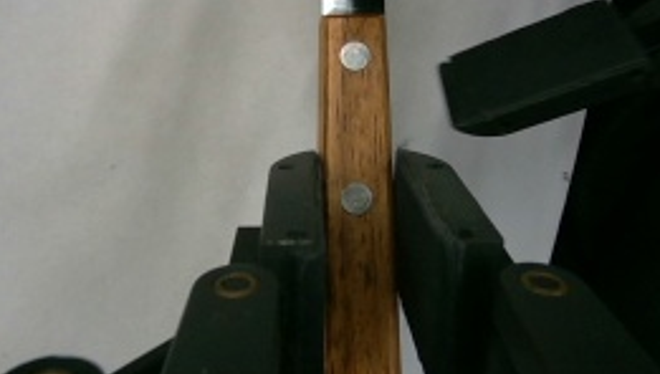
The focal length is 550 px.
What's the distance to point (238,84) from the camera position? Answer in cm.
~17.8 centimeters

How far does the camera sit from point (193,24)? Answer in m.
~0.178 meters

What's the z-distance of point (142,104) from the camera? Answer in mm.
~172 millimeters

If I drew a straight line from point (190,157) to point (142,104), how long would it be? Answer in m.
~0.023 meters

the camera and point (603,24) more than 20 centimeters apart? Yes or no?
no

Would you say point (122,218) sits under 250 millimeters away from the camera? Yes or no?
yes

